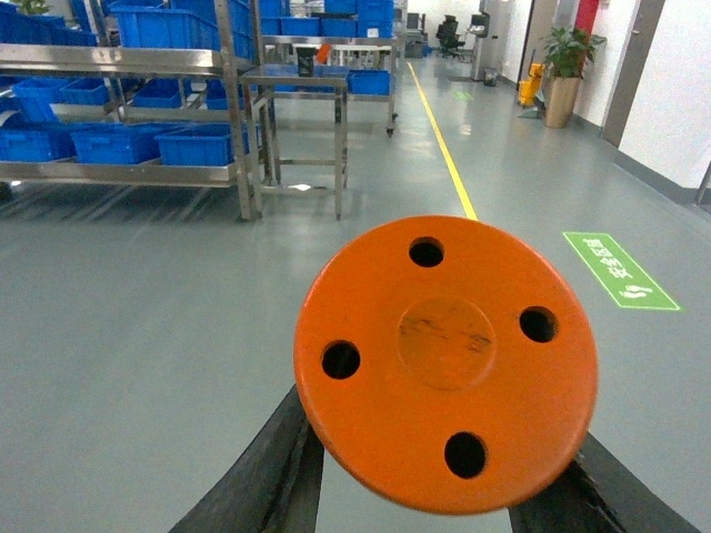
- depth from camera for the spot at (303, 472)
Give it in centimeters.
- Roughly 6.9cm from the viewpoint.
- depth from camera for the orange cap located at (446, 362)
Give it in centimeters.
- Roughly 6.7cm from the viewpoint.
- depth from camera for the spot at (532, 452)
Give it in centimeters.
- Roughly 6.4cm from the viewpoint.
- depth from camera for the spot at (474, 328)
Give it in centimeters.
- Roughly 6.7cm from the viewpoint.
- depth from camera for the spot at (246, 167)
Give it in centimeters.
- Roughly 241.5cm from the viewpoint.
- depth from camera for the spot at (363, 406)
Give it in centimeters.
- Roughly 6.6cm from the viewpoint.
